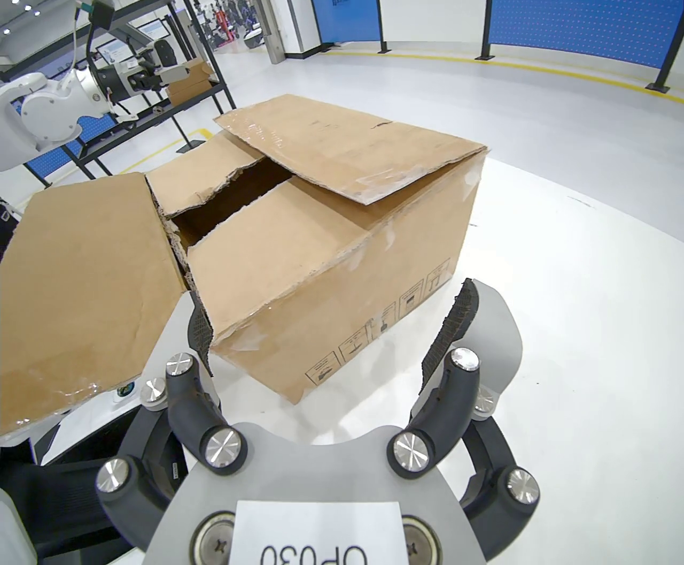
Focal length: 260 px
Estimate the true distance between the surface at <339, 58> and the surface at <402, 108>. 2.03 m
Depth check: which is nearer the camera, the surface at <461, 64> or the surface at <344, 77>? the surface at <461, 64>
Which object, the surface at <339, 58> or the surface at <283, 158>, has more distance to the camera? the surface at <339, 58>
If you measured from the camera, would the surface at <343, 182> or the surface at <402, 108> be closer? the surface at <343, 182>
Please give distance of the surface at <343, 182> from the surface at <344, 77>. 3.35 m
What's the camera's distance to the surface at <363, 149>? 0.22 m
